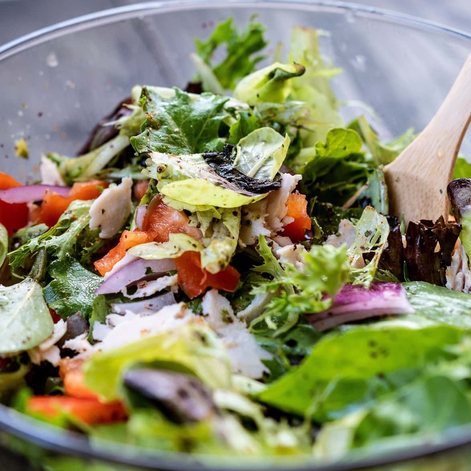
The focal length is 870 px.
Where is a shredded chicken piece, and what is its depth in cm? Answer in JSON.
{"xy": [234, 336], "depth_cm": 28.8}
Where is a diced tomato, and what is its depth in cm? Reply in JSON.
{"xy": [77, 409], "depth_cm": 25.0}
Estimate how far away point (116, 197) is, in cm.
34.8
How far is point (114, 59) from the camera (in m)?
0.427
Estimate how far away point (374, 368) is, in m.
0.249
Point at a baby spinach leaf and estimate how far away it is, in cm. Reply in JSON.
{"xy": [357, 366], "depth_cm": 25.0}
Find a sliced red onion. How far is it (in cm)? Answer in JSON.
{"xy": [362, 304], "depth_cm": 28.4}
